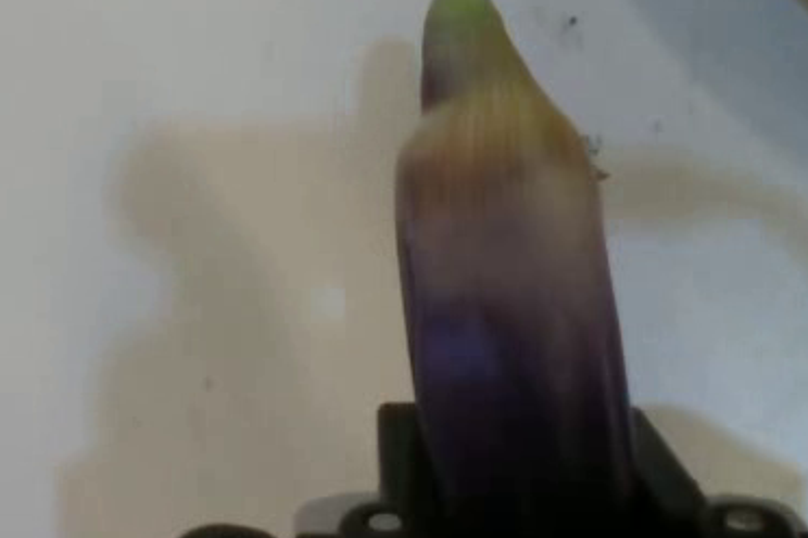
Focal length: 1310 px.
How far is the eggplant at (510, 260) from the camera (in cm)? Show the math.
Actual size ~ 2.4 cm
Edges: (400, 276), (605, 248)
Apparent size = sqrt((605 - 400)**2 + (276 - 248)**2) = 207 px
Distance = focal length * actual size / apparent size = 1310 * 2.4 / 207 = 15.2 cm
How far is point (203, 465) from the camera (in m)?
0.264
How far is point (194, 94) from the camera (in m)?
0.274
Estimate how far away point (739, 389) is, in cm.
24.9
